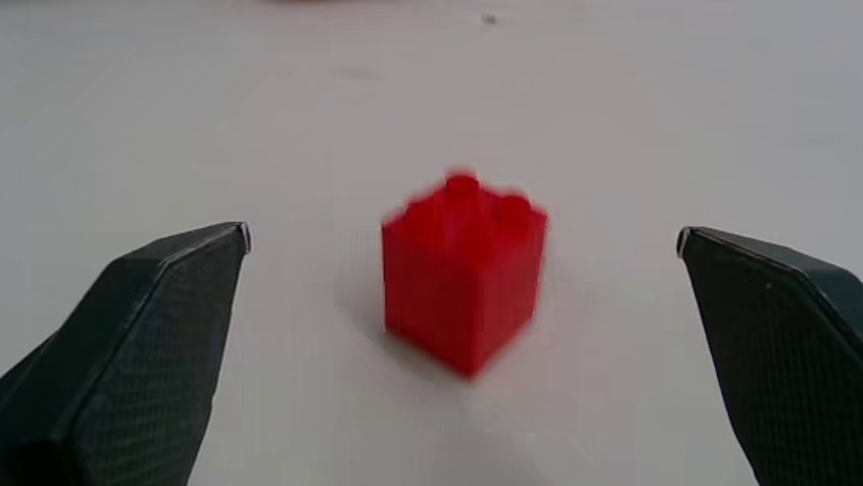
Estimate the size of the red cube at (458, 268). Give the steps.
Physical span ≈ 5.0 cm
Edges: (412, 344), (507, 190)
Span in pixels = √((507 - 412)² + (344 - 190)²) = 181 px
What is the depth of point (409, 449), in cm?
14.5
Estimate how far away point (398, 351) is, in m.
0.173
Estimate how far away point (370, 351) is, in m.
0.173
